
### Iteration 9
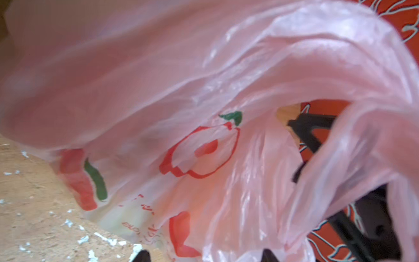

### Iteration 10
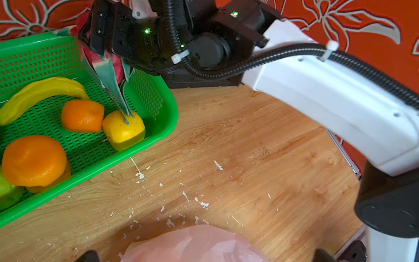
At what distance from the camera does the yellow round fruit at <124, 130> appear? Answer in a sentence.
Measured from the camera, the yellow round fruit at <124, 130> is 38.4 cm away.
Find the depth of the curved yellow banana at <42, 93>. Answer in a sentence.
Relative to the camera, the curved yellow banana at <42, 93> sits at a depth of 40.8 cm.
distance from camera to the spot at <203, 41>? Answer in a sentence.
The scene depth at the spot at <203, 41> is 22.1 cm.
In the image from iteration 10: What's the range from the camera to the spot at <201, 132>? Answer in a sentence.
The spot at <201, 132> appears at a camera distance of 52.3 cm.
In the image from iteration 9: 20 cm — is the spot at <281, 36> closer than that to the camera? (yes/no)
Yes.
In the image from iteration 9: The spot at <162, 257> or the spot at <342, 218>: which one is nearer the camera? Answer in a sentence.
Of the spot at <162, 257> and the spot at <342, 218>, the camera is closer to the spot at <342, 218>.
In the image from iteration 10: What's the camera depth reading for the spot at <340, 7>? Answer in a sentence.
The spot at <340, 7> lies at roughly 61.6 cm from the camera.
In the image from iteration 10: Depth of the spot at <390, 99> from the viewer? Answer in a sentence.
Along the camera's viewing axis, the spot at <390, 99> is 20.1 cm out.
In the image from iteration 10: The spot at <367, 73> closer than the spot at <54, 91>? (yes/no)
Yes.
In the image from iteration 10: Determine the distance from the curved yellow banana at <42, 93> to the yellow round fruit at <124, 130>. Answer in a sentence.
The straight-line distance between the curved yellow banana at <42, 93> and the yellow round fruit at <124, 130> is 18.4 cm.
